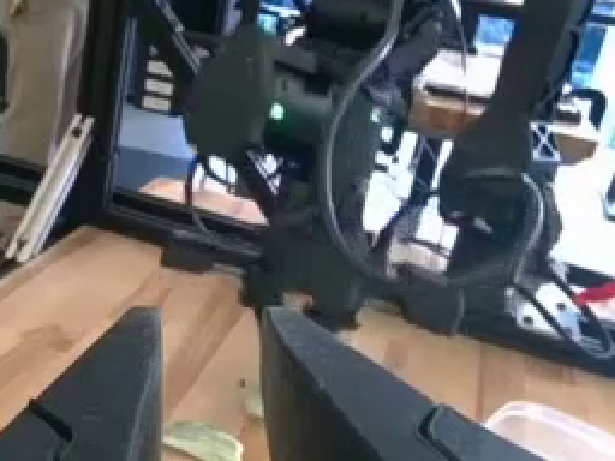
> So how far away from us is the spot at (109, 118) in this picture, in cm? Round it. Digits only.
70
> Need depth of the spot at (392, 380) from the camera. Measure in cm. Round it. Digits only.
9
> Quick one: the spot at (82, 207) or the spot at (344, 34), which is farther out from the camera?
spot at (82, 207)
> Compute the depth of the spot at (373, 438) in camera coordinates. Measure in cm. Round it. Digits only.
7
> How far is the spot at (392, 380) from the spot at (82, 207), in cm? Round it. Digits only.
68
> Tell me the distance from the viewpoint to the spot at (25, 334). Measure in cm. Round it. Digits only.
54
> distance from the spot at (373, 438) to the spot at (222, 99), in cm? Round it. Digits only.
37
